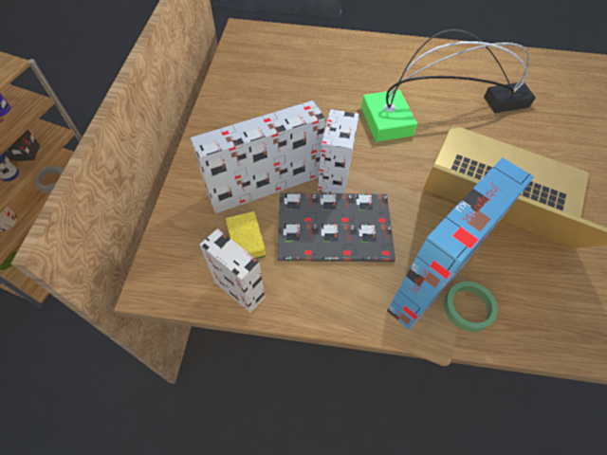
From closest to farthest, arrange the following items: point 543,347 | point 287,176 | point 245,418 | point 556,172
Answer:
point 543,347 < point 287,176 < point 556,172 < point 245,418

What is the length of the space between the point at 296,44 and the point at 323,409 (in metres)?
1.185

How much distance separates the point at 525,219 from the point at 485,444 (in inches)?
35.11

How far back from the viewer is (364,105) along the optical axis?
1081 millimetres

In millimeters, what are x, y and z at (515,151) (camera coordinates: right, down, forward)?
(531, -191, 1026)

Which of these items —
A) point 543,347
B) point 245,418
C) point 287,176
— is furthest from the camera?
point 245,418

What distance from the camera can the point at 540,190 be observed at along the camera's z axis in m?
0.963

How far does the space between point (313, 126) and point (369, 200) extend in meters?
0.222

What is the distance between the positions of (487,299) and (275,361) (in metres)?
0.863

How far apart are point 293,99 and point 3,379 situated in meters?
1.367

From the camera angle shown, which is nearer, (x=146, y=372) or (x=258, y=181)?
(x=258, y=181)

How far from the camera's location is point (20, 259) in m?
0.632

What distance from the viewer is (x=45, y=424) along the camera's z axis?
134.4 cm

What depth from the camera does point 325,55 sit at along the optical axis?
48.38 inches

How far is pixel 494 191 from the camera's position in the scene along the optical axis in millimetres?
604

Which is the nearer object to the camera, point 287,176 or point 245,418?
point 287,176

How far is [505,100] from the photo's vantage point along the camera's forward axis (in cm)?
108.1

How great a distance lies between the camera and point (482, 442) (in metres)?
1.338

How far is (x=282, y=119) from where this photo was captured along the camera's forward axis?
2.688ft

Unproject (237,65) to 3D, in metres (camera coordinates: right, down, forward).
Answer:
(-0.192, -0.472, 1.197)

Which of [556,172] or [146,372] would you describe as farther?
[146,372]

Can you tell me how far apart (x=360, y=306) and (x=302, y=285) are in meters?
0.125

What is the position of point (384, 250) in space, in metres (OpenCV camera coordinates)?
(0.172, 0.049, 0.872)
